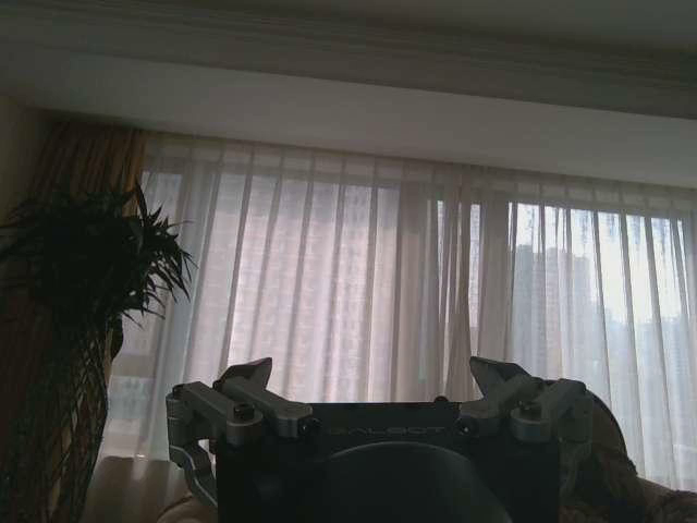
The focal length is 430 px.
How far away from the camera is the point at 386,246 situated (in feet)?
8.426

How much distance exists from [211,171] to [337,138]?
0.816 meters

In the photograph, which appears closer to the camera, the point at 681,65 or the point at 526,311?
the point at 681,65

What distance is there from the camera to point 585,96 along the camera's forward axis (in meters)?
1.830

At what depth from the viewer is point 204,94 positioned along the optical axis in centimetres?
200.1

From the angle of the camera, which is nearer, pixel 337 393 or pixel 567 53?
pixel 567 53

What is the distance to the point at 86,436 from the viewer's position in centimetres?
173.4

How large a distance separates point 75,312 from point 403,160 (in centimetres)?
192.9

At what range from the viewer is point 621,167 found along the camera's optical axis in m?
2.382

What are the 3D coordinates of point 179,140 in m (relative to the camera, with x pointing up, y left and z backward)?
(0.768, 1.037, -2.595)

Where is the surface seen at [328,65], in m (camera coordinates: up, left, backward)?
(0.842, 0.091, -1.796)

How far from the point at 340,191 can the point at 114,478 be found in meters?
2.003

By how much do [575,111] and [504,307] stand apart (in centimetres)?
116.1

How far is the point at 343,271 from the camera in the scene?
2520 millimetres

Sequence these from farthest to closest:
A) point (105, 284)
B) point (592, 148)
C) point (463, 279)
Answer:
point (463, 279) → point (592, 148) → point (105, 284)

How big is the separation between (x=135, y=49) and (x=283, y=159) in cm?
102.6

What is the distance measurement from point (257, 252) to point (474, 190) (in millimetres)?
1395

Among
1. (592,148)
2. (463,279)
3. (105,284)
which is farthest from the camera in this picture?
(463,279)

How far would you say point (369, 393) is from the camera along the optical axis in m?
2.387

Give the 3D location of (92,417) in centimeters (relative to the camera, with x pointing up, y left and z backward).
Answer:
(-61.7, 105.3, -173.8)

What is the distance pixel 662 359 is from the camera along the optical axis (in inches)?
99.24

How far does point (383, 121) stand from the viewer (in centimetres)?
211.4
